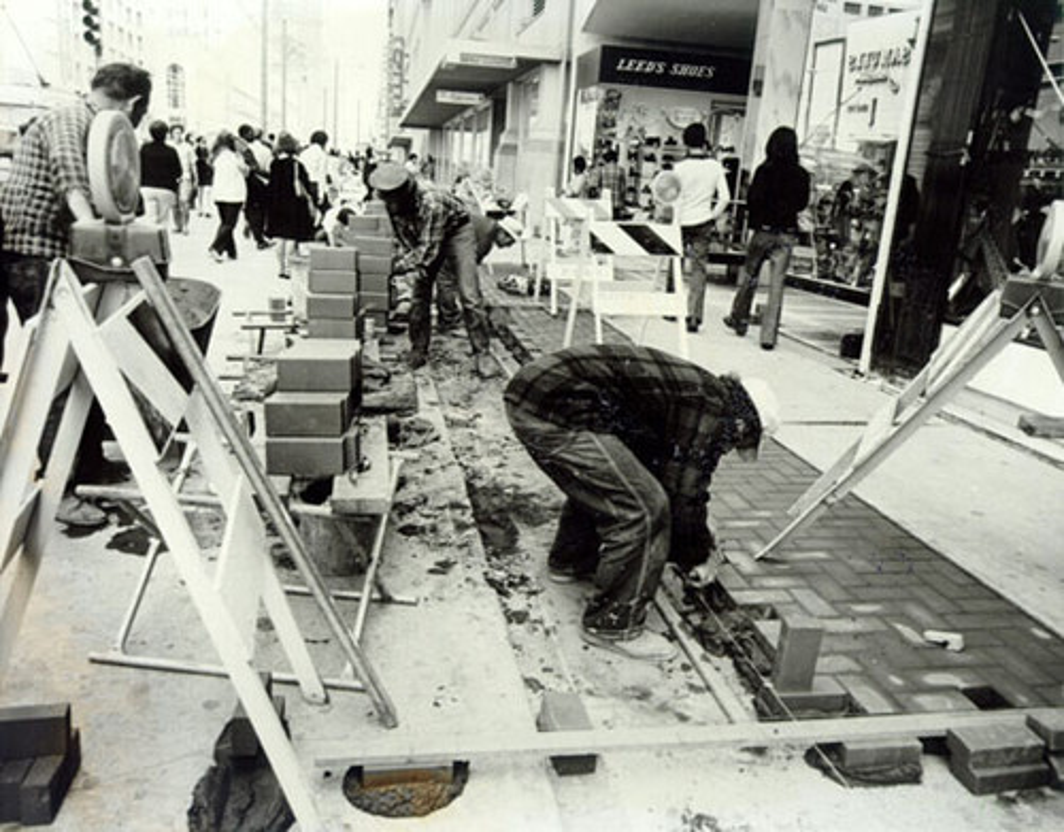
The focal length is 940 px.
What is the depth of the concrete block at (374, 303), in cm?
827.3
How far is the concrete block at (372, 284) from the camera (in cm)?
826.6
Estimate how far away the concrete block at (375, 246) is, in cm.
821.9
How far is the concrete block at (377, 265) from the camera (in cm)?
816.4
